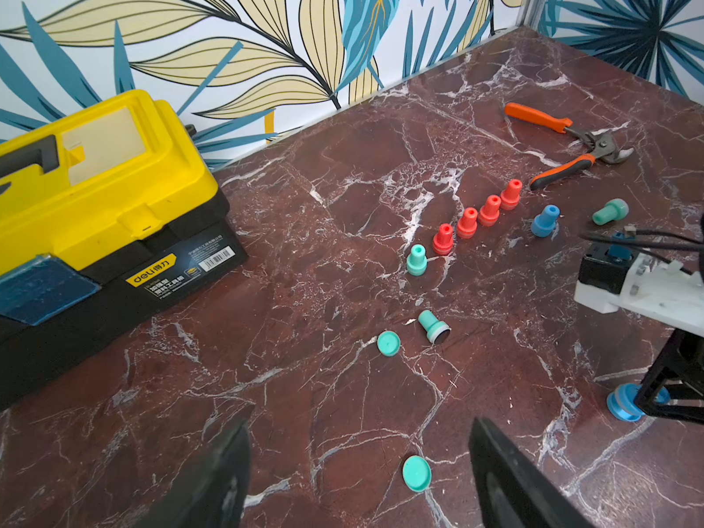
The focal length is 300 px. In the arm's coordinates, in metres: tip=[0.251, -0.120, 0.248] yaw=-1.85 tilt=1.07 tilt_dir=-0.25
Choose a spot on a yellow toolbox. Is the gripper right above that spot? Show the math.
Yellow toolbox: pixel (83, 228)
Going straight down, the gripper lands at: (374, 462)
Gap right in the picture ≈ -0.254 m
Gap up in the picture ≈ 0.162 m
Picture right, in the arm's axes = (cos(yaw), sin(yaw)) = (cos(-1.85), sin(-1.85)) = (-0.276, -0.961)
Picture up, in the arm's axes = (-sin(yaw), cos(yaw)) = (0.961, -0.276)
Move = gap right × picture right + gap up × picture up = -0.254 × (-0.276, -0.961) + 0.162 × (0.961, -0.276) = (0.226, 0.199) m
New position = tip + move = (0.251, -0.120) + (0.226, 0.199) = (0.477, 0.079) m
Length of the move = √(0.226² + 0.199²) = 0.301 m
Lined up (within 0.02 m)? 0.301 ≥ 0.02, so no
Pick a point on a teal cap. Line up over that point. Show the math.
Teal cap: pixel (415, 468)
Going straight down, the gripper lands at: (374, 462)
Gap right in the picture ≈ 0.039 m
Gap up in the picture ≈ -0.005 m
Picture right, in the arm's axes = (cos(yaw), sin(yaw)) = (cos(-1.85), sin(-1.85)) = (-0.276, -0.961)
Picture up, in the arm's axes = (-sin(yaw), cos(yaw)) = (0.961, -0.276)
Move = gap right × picture right + gap up × picture up = 0.039 × (-0.276, -0.961) + (-0.005) × (0.961, -0.276) = (-0.016, -0.036) m
New position = tip + move = (0.251, -0.120) + (-0.016, -0.036) = (0.235, -0.156) m
Length of the move = √((-0.016)² + (-0.036)²) = 0.039 m
Already lined up (within 0.02 m)? 0.039 ≥ 0.02, so no
